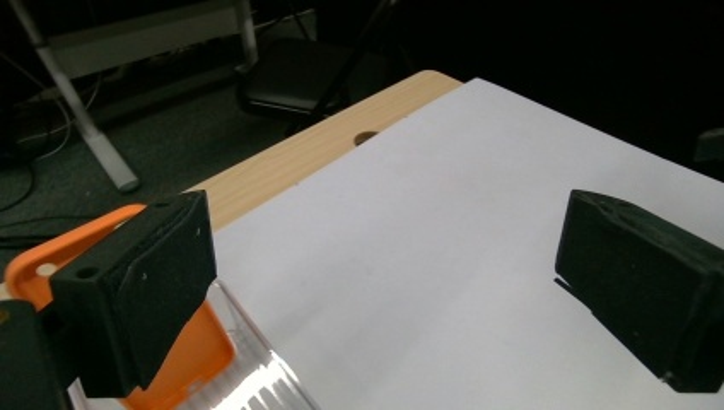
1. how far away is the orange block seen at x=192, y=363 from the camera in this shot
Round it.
Its depth is about 27 cm.
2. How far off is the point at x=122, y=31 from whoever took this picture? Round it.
About 136 cm.
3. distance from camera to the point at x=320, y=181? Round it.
Its depth is about 44 cm.
